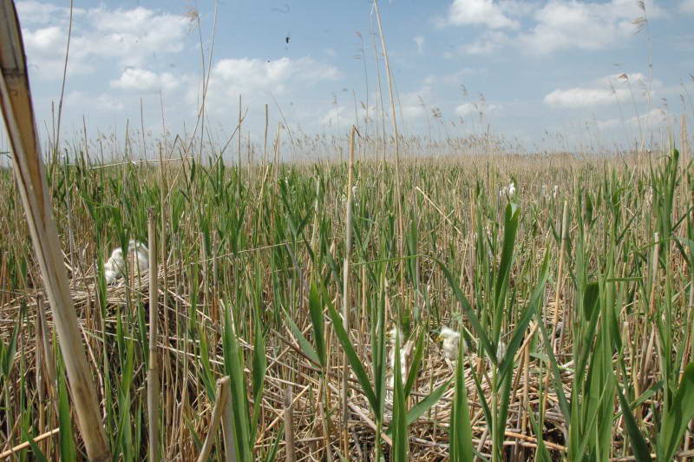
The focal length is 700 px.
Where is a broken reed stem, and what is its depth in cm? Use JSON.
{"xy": [347, 287], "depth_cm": 234.7}
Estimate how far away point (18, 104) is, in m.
1.33
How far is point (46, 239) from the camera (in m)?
1.36
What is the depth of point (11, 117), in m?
1.32
